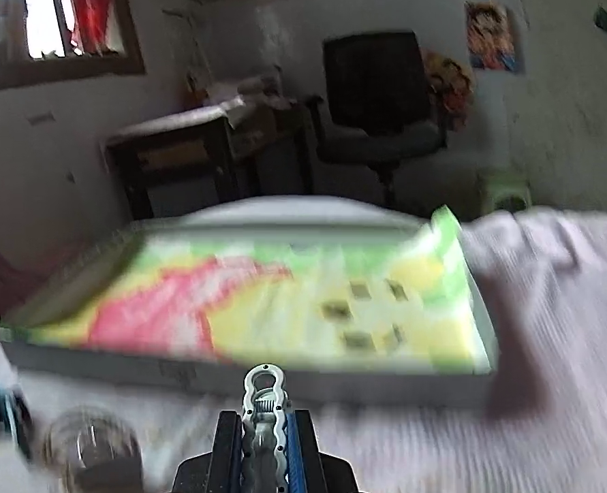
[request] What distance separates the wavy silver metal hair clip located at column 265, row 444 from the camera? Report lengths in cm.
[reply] 10.2 cm
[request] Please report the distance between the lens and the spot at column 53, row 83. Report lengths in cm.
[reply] 95.1 cm
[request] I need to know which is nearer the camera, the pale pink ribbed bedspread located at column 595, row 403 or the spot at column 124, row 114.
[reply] The pale pink ribbed bedspread located at column 595, row 403
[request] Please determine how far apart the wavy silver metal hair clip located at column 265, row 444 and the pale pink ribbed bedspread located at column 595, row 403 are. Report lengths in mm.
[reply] 226 mm
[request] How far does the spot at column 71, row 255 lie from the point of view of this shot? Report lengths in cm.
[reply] 89.8 cm
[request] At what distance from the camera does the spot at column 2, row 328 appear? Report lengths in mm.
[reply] 250 mm
